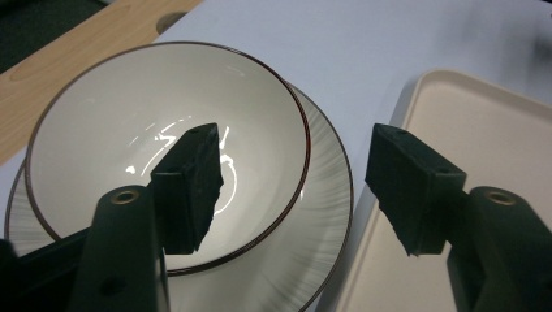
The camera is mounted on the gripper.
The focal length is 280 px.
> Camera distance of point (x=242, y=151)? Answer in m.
around 0.186 metres
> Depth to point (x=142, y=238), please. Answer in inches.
around 2.3 inches
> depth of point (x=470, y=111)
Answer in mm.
around 239 millimetres
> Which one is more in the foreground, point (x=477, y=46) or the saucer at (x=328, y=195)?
the saucer at (x=328, y=195)
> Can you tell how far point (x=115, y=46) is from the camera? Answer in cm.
around 27.7 centimetres
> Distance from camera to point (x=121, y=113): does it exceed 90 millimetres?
yes
